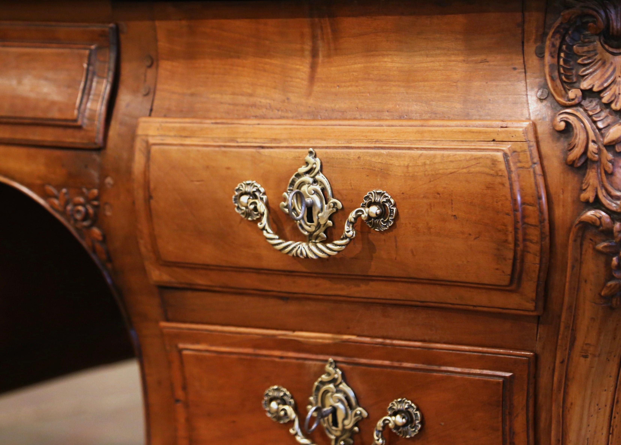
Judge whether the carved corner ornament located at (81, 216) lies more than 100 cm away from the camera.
No

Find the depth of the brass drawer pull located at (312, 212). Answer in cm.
Approx. 71.9 cm

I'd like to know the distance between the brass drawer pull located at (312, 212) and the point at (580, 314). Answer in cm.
Approx. 21.4 cm

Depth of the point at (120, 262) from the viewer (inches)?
Approx. 32.1 in

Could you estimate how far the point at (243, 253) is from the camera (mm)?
Approx. 751 mm

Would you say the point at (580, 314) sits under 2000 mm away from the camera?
Yes

